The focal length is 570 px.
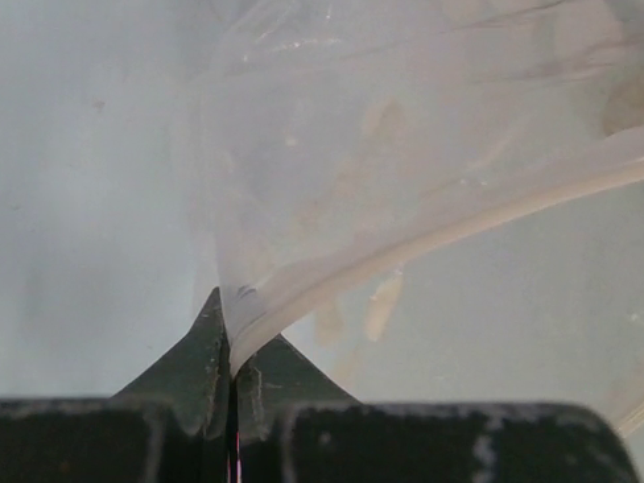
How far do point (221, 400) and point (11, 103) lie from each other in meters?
0.379

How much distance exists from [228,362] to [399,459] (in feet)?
0.219

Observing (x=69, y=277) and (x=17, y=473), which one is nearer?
(x=17, y=473)

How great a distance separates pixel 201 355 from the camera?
98mm

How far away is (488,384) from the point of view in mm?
383

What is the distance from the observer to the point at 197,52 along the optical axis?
386mm

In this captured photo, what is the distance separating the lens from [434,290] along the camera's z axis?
38.6cm

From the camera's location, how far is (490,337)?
384 mm

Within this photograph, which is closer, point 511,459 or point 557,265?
point 511,459

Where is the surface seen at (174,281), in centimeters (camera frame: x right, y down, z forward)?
(-10.0, 2.7, 37.5)

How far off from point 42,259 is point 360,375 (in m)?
0.230

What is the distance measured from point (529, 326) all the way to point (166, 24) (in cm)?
31.7

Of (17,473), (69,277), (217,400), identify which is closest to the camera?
(17,473)

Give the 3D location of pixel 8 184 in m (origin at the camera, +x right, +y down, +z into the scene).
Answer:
(-0.220, -0.040, 0.372)

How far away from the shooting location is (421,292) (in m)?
0.385

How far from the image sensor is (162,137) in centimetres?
38.1

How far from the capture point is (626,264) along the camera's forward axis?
388 mm

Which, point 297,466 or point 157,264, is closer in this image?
point 297,466

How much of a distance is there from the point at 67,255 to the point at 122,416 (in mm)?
376

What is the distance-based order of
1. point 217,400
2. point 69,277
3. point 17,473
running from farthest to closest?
point 69,277 → point 217,400 → point 17,473

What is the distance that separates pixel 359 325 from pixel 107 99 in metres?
0.232

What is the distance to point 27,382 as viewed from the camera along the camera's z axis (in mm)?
365

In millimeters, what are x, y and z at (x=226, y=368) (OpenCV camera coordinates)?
(-16, 21, 93)
